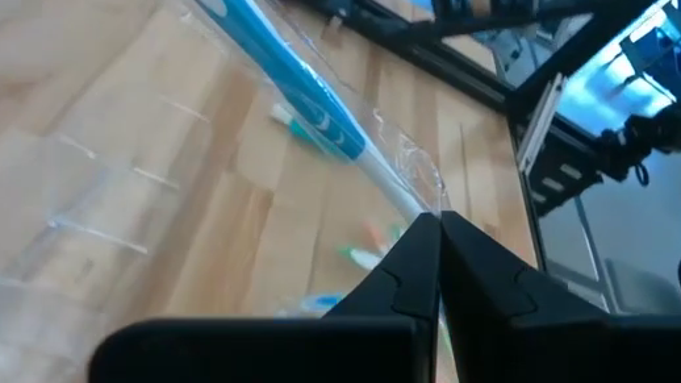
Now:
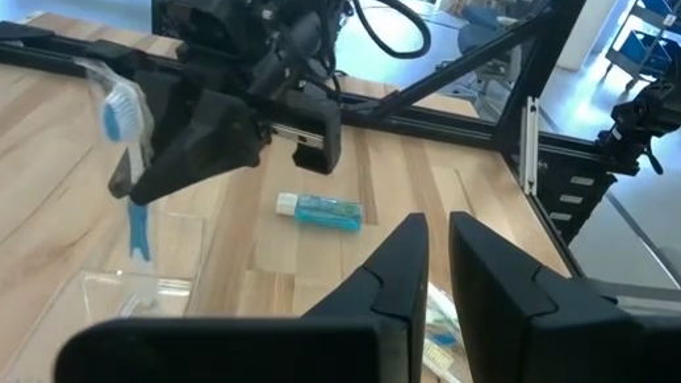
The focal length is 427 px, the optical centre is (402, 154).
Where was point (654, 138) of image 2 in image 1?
[654, 153]
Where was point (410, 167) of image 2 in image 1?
[417, 104]
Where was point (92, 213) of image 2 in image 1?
[59, 57]
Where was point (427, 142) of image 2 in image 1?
[441, 84]
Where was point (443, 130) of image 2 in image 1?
[460, 77]
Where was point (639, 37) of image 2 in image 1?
[659, 36]
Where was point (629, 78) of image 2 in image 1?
[631, 72]
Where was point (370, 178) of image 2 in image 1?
[374, 105]
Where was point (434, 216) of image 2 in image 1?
[428, 167]
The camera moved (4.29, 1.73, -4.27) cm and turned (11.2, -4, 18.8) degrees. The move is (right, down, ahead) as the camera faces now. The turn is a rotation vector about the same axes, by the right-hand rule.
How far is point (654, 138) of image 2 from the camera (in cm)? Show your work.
Match in image 1: (654, 153)
Lens distortion: small
With the camera's turn undone = (654, 153) rotated by (-11.2, 4, -18.8) degrees = (695, 147)
Disparity in x = 695 − 654 = 41 px
Pixels from centre = 695 − 402 = 293 px
Depth = (focal length × move right − pixels from centre × move ahead) / disparity = (427 × 4.29 − 293 × (-4.27)) / 41 = (1831.83 − (-1251.11)) / 41 = 3082.94 / 41 = 75.2 cm
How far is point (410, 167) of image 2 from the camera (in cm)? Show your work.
Match in image 1: (417, 104)
Lens distortion: small
With the camera's turn undone = (417, 104) rotated by (-11.2, 4, -18.8) degrees = (443, 179)
Disparity in x = 443 − 410 = 33 px
Pixels from centre = 443 − 402 = 41 px
Depth = (focal length × move right − pixels from centre × move ahead) / disparity = (427 × 4.29 − 41 × (-4.27)) / 33 = (1831.83 − (-175.07)) / 33 = 2006.9 / 33 = 60.8 cm
